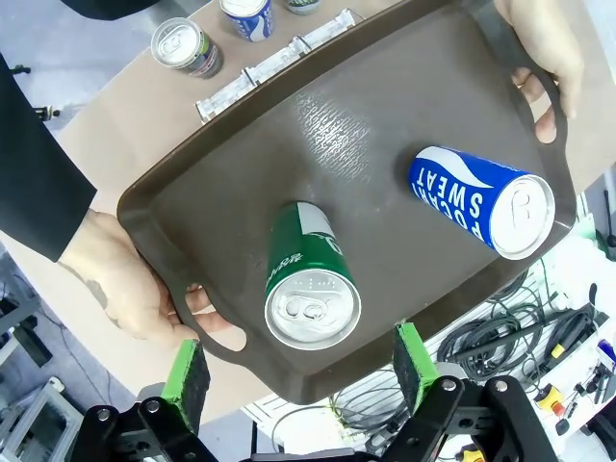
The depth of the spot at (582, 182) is 21 in.
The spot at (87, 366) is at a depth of 66 in.
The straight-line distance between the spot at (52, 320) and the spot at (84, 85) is 50 in.
